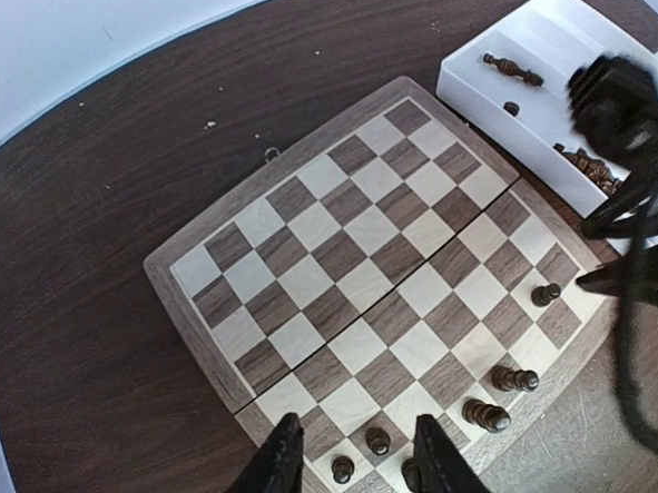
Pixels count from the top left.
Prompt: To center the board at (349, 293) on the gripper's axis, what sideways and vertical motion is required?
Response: 0.7 cm left / 5.7 cm down

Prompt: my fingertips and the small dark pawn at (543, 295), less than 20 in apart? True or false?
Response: True

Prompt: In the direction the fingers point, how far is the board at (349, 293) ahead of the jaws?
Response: About 15.9 cm

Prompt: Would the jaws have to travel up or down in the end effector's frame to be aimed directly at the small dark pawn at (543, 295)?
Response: Down

